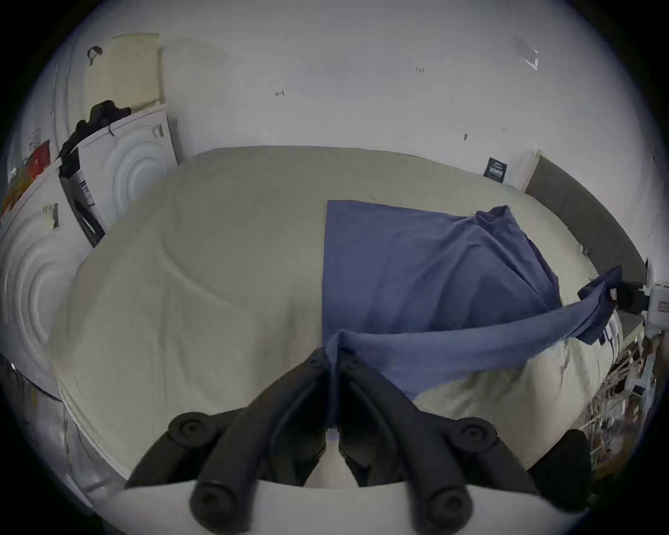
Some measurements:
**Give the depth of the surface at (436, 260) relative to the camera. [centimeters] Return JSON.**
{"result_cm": 30.5}

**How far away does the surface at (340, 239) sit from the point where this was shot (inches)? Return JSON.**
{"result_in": 13.3}

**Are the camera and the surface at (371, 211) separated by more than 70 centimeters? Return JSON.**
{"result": false}

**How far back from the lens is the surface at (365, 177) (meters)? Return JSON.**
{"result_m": 0.548}

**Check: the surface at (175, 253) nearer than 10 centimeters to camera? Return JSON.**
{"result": false}

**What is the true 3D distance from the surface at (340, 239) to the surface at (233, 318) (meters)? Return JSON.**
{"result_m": 0.212}

